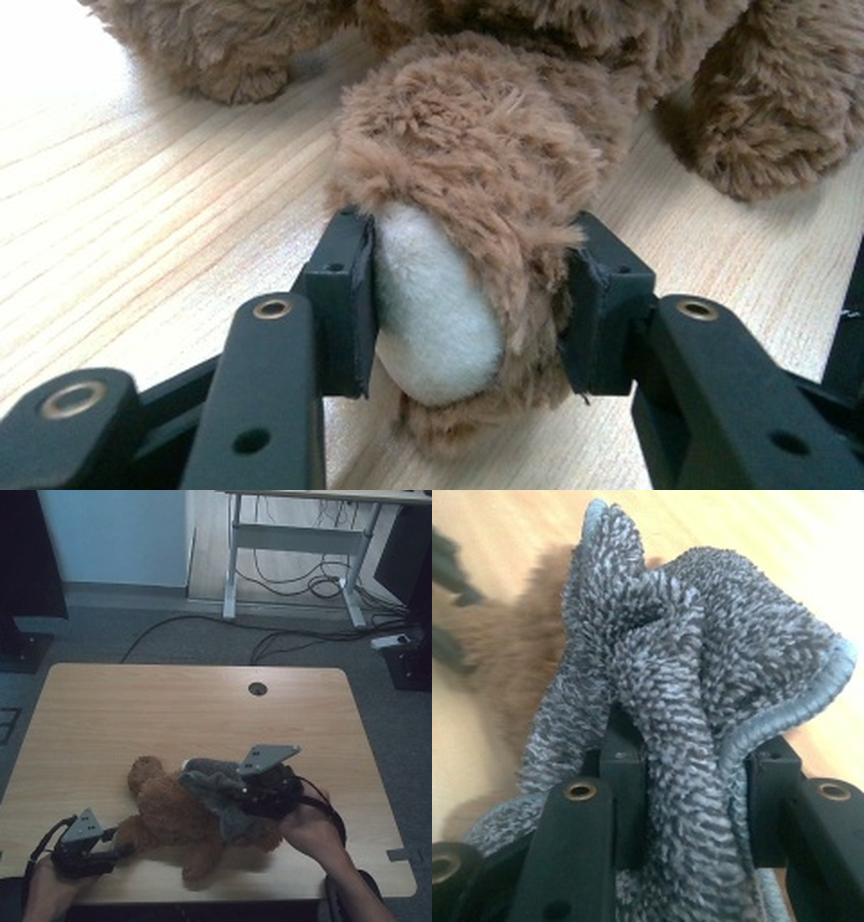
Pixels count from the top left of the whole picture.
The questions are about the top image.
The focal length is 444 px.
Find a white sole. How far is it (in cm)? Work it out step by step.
Position in the image: (437, 306)
Edge pixels: (436, 223), (439, 404)
Size in the image = √((439 − 436)² + (404 − 223)²) = 181 px
Actual size ≈ 3.6 cm
Depth = focal length × actual size ÷ size in the image = 444 × 3.6 ÷ 181 = 8.8 cm
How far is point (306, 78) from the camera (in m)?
0.171
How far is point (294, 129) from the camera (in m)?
0.157
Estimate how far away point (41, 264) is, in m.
0.121
